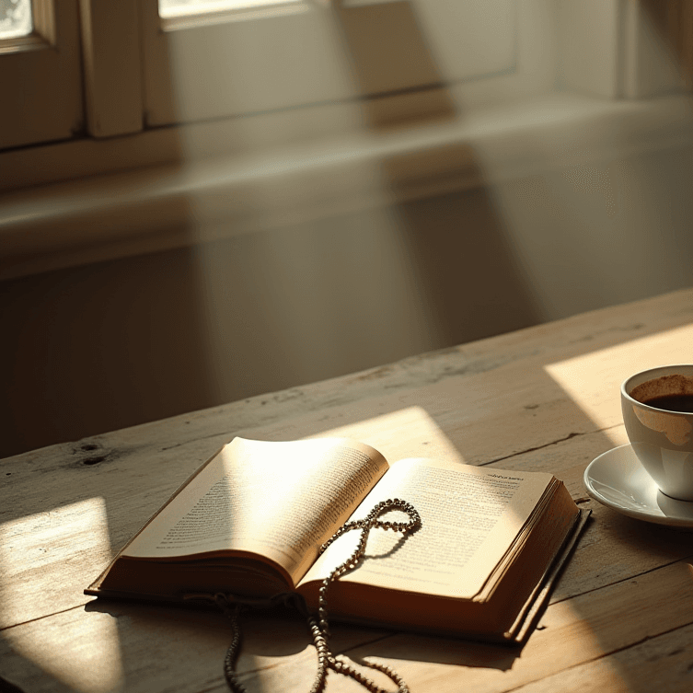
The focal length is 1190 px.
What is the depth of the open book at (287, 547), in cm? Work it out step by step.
Edge pixels: (86, 591), (584, 513)
Real size ≈ 34.5 cm
Size in pixels = √((584 - 86)² + (591 - 513)²) = 504 px
Depth = focal length · real size / size in pixels = 1190 · 34.5 / 504 = 81.5 cm
